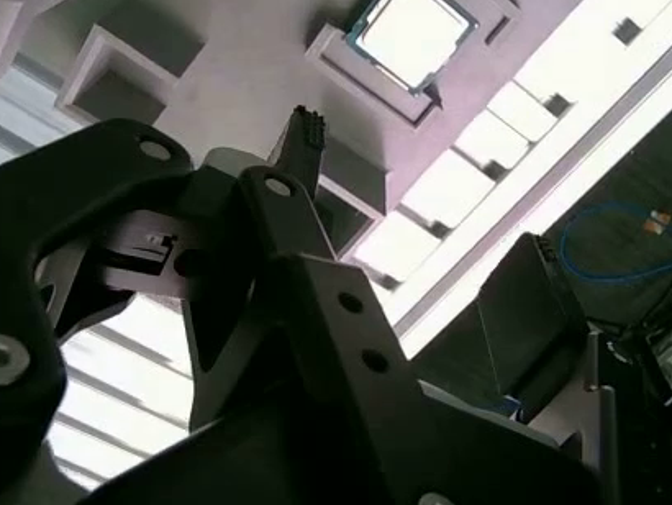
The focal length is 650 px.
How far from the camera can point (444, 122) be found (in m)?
0.278

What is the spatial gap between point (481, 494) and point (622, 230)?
135.6 cm

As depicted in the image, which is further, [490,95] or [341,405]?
[490,95]

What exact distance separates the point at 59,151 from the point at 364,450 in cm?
6.3

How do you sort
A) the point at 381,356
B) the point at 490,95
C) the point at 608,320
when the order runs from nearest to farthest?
the point at 381,356 < the point at 490,95 < the point at 608,320

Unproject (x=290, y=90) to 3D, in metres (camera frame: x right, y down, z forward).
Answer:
(-0.019, -0.068, 0.272)

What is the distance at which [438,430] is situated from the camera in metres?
0.077

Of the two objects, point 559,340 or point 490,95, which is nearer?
point 559,340

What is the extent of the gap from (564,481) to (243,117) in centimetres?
22.5

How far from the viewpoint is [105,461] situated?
42.5cm

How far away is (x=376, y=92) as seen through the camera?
261mm

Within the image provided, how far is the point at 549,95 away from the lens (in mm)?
277

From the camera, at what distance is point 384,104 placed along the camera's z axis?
10.33 inches

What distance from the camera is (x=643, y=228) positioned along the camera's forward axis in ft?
4.253

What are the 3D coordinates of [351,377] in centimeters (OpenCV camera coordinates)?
(0.2, 1.5, 7.7)

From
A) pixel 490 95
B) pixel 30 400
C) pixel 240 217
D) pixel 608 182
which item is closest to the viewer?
pixel 30 400

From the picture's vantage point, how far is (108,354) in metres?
0.372

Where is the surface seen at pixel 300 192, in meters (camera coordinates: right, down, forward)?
(-0.006, -0.011, 0.118)

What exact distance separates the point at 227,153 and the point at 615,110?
212 mm

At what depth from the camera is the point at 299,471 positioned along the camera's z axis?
7.4 centimetres

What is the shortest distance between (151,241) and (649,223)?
135.9 cm

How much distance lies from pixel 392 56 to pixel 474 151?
6.7 centimetres

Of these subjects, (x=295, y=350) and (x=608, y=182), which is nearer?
(x=295, y=350)
